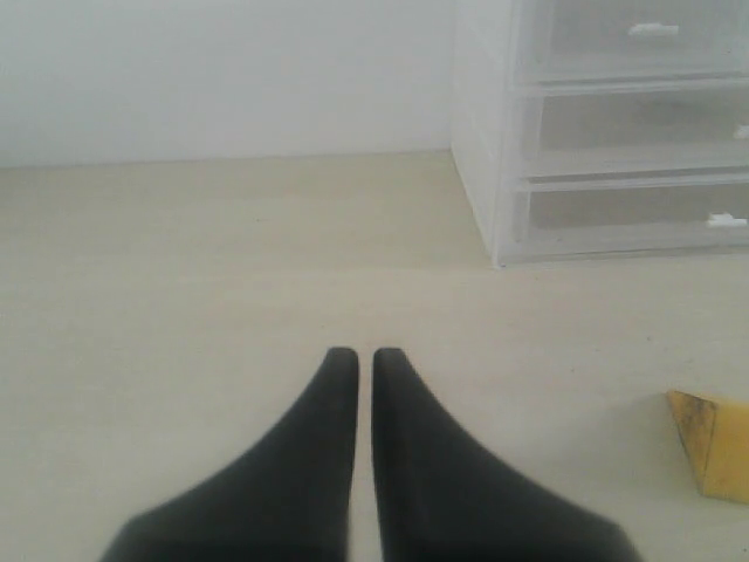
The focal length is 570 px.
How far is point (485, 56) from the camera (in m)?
0.472
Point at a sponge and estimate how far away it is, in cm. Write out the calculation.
Pixel: (713, 445)
Edges: (708, 397), (708, 495)
Size in pixels = 495 - 397 = 98 px
Actual size ≈ 5.1 cm
Depth = focal length * actual size / size in pixels = 570 * 5.1 / 98 = 29.7 cm
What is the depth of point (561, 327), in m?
0.418
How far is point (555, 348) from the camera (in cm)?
40.1
